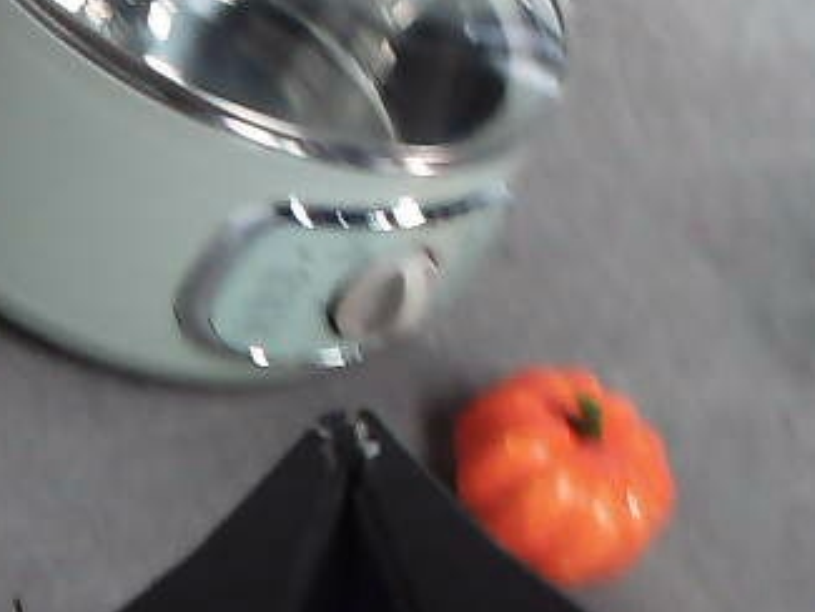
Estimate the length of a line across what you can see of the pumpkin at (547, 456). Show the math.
True size: about 8.1 cm
Edge pixels: (483, 392), (643, 552)
Size in the image = sqrt((643 - 483)^2 + (552 - 392)^2) = 226 px
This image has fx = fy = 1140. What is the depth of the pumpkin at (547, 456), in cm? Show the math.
Depth = focal length * true size / size in the image = 1140 * 8.1 / 226 = 40.9 cm
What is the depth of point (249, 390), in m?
0.44
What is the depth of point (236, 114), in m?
0.32
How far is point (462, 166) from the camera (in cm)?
35.6
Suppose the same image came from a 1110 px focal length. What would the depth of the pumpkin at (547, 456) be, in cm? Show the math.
Depth = focal length * true size / size in the image = 1110 * 8.1 / 226 = 39.8 cm
